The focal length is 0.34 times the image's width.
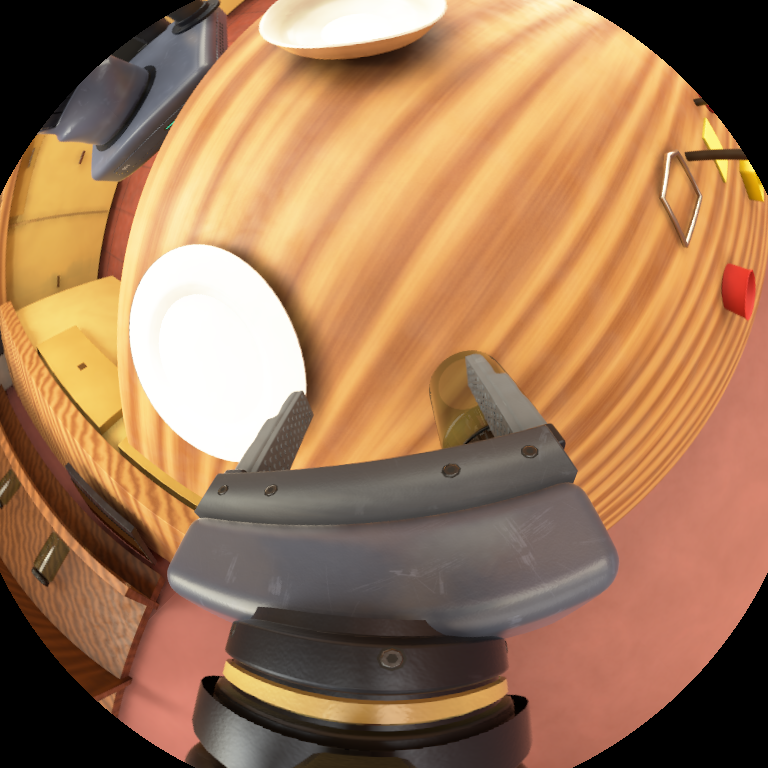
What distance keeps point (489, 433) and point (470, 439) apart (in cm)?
1.3

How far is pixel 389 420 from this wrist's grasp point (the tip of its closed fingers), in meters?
0.115

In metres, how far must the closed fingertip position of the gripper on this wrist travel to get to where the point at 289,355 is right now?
0.108

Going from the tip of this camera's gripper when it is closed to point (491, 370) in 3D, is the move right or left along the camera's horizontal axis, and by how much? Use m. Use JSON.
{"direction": "right", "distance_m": 0.054}

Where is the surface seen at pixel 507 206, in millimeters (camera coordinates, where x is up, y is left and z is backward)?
(150, -104, -164)

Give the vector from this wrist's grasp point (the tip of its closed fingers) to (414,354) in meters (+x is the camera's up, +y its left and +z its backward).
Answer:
(0.029, -0.027, -0.075)

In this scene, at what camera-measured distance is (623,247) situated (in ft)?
0.526

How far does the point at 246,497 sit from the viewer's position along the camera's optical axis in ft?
0.211

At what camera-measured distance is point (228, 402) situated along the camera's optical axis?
0.850ft

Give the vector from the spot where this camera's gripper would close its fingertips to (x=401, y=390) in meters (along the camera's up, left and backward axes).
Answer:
(-0.004, -0.017, -0.093)

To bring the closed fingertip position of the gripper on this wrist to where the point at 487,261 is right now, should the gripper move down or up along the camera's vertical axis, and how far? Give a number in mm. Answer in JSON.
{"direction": "up", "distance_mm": 105}

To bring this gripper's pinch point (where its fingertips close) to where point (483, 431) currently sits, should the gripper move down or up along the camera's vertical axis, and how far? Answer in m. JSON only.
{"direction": "down", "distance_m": 0.025}

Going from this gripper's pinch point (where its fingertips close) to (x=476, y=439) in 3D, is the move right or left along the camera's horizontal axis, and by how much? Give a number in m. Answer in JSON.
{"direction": "right", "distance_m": 0.053}

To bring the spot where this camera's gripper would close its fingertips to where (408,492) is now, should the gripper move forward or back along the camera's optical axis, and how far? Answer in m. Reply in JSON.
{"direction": "back", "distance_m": 0.100}

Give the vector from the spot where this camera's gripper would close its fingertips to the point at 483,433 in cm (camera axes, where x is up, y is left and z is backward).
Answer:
(-2.6, -5.6, 1.8)

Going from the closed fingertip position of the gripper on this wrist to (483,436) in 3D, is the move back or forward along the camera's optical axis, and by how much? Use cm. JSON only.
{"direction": "back", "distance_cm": 2.0}

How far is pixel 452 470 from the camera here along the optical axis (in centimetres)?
5.8

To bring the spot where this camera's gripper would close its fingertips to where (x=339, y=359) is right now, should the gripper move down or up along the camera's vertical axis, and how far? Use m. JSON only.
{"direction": "up", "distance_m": 0.025}
